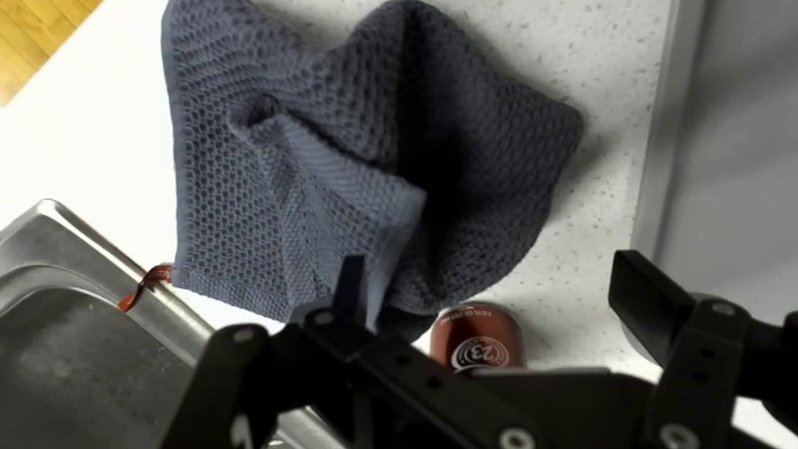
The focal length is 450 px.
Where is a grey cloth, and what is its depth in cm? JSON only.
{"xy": [366, 148], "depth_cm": 15.9}
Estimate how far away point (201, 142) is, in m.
0.219
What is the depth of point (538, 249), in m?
0.252
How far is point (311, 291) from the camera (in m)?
0.247
